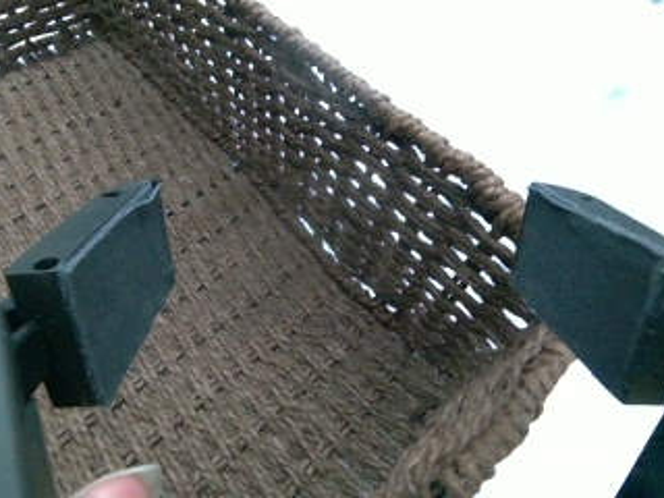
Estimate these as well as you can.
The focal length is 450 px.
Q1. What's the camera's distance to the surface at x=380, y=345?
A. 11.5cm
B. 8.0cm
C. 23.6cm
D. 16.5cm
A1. C

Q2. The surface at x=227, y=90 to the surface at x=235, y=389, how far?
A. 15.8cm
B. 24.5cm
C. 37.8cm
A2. A

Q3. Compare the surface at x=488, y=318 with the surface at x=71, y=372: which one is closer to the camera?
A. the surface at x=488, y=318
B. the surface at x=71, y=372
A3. B

